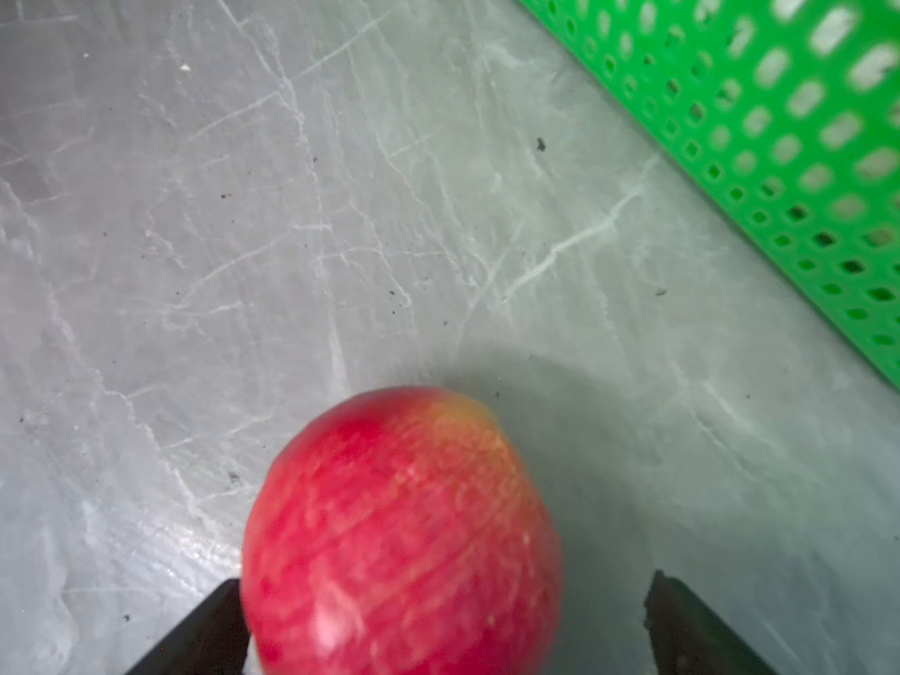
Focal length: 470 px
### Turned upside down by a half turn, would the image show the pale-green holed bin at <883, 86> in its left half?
Yes.

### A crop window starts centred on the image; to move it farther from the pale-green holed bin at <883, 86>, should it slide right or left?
Left.

